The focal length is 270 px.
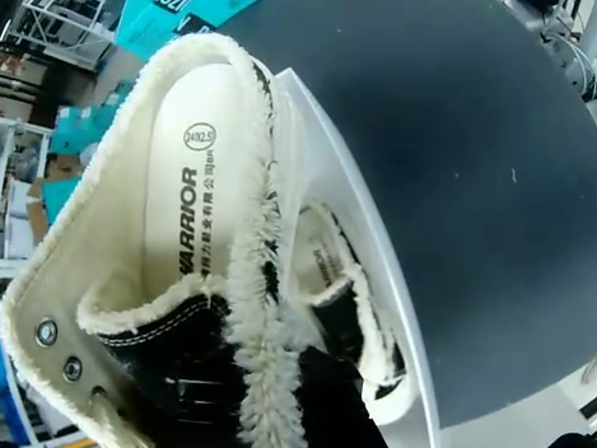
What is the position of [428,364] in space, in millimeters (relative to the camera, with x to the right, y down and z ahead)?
(150, 152, 246)

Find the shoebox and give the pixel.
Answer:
(363, 232)

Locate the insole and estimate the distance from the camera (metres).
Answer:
[191,169], 0.104 metres

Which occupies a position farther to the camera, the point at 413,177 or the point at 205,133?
the point at 413,177

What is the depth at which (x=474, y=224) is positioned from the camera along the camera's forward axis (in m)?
0.25

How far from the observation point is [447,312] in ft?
0.81

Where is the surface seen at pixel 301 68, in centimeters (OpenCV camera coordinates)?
(1.0, -23.4, 35.6)

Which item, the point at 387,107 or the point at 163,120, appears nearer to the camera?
the point at 163,120

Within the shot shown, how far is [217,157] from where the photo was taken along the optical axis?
0.10 metres

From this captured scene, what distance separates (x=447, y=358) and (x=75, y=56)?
4.06 metres

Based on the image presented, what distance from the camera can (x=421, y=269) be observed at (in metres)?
0.27

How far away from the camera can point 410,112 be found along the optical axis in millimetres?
287

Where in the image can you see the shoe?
(83, 269)

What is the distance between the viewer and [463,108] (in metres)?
0.26

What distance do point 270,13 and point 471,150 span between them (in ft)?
1.39

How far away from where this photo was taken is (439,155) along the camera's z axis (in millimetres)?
270

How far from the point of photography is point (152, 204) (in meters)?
0.10

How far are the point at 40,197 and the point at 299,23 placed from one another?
1.59 m

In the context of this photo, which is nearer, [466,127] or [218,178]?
[218,178]

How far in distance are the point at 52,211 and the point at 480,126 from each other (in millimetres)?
1725
